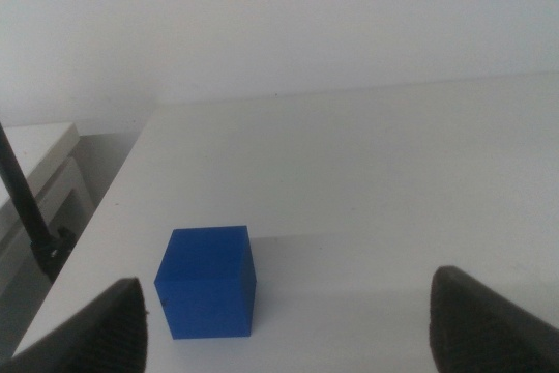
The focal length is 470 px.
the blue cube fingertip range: 5.5 inches.
